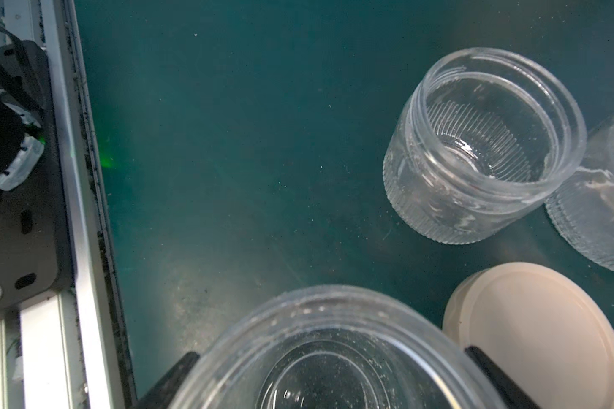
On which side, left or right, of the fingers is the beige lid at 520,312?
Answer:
right
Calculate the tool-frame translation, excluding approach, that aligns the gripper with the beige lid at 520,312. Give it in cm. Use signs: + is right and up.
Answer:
[10.2, -2.3]
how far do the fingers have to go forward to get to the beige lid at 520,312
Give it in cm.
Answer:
4.7
